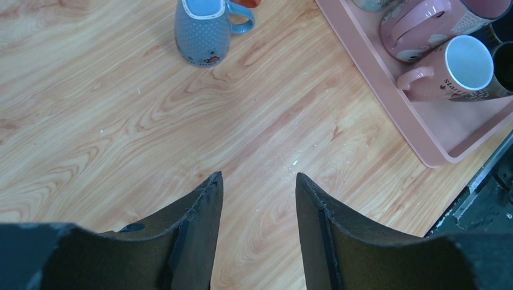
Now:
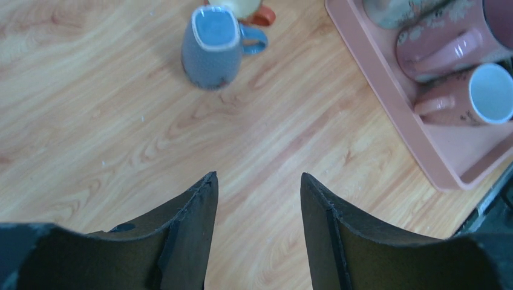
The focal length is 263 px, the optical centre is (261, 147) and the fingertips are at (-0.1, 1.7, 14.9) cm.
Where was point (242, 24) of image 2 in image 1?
[229, 0]
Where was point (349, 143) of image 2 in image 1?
[337, 119]
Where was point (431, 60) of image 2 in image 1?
[408, 32]
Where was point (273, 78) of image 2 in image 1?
[262, 57]
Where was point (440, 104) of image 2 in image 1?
[420, 74]
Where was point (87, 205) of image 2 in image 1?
[85, 169]
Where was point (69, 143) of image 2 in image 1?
[71, 112]
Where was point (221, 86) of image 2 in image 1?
[212, 63]
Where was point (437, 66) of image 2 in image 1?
[414, 38]
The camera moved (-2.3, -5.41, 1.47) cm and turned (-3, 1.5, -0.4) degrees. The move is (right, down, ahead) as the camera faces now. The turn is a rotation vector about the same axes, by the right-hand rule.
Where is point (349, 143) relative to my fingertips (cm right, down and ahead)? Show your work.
In image 1: (337, 119)
Lens distortion: small
With the camera's turn undone = (337, 119) rotated by (3, -1.5, 0.4) degrees = (330, 106)
Parallax in y = 106 - 143 = -37 px
Pixels from centre = 106 - 147 = -41 px
Depth = (focal length * move down - pixels from centre * move ahead) / parallax = (263 * (-5.41) - (-41) * 1.47) / (-37) = (-1422.83 - (-60.27)) / (-37) = -1362.56 / (-37) = 36.8 cm
Right of the camera ≈ 12.5 cm
Down from the camera ≈ -0.6 cm
Offset = (right, down, depth) - fingertips = (12.5, -0.6, 36.8) - (-0.1, 1.7, 14.9) = (12.6, -2.3, 21.9) cm
Between the fingers? no
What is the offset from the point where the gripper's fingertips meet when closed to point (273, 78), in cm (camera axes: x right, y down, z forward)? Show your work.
In image 1: (262, 57)
Lens distortion: small
With the camera's turn undone = (262, 57) rotated by (3, -1.5, 0.4) degrees = (256, 41)
Parallax in y = 41 - 78 = -37 px
Pixels from centre = 41 - 147 = -106 px
Depth = (focal length * move down - pixels from centre * move ahead) / parallax = (263 * (-5.41) - (-106) * 1.47) / (-37) = (-1422.83 - (-155.82)) / (-37) = -1267.01 / (-37) = 34.2 cm
Right of the camera = (x - centre x) * depth / focal length = (273 - 261) * 34.2 / 263 = 1.6 cm
Down from the camera = (y - centre y) * depth / focal length = (78 - 147) * 34.2 / 263 = -9.0 cm
Offset = (right, down, depth) - fingertips = (1.6, -9.0, 34.2) - (-0.1, 1.7, 14.9) = (1.7, -10.7, 19.3) cm
Between the fingers? no
